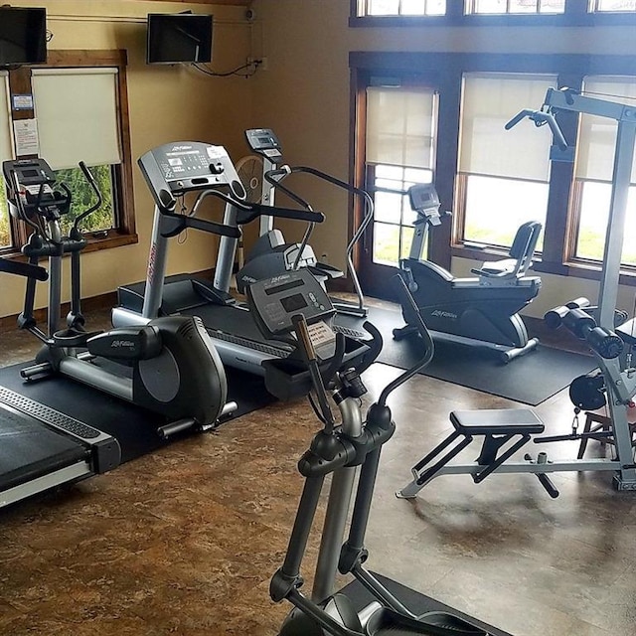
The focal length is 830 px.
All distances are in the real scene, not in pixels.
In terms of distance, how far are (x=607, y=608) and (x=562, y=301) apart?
3.61m

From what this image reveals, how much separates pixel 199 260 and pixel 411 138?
2.36 m

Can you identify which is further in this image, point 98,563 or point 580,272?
point 580,272

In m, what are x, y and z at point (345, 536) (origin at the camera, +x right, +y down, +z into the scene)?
(0.12, 0.97, 3.68)

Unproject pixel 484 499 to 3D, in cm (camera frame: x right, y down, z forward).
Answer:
(80, 87, 399)

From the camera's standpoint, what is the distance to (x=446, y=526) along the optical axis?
3756 mm

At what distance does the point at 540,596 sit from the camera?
324 centimetres

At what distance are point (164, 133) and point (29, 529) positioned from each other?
4.46m

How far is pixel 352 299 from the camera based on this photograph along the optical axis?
7.53 metres

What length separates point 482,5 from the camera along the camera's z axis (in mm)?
6453

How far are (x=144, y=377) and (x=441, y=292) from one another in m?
2.45

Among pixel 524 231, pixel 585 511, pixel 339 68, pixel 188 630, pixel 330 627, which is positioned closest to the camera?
pixel 330 627

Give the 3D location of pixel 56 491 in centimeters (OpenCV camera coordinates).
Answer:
(-128, 85, 406)

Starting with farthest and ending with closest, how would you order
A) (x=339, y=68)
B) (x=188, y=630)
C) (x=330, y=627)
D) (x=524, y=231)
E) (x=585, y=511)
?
(x=339, y=68) → (x=524, y=231) → (x=585, y=511) → (x=188, y=630) → (x=330, y=627)

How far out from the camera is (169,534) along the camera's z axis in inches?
145

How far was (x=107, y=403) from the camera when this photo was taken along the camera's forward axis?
5055mm

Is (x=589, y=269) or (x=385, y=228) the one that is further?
(x=385, y=228)

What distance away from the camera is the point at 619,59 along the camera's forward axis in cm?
576

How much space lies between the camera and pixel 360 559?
2.71 metres

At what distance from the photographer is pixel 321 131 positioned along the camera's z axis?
298 inches

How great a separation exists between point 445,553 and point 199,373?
1.69 metres

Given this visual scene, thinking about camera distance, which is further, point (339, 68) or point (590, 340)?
point (339, 68)

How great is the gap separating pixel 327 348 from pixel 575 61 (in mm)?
4398
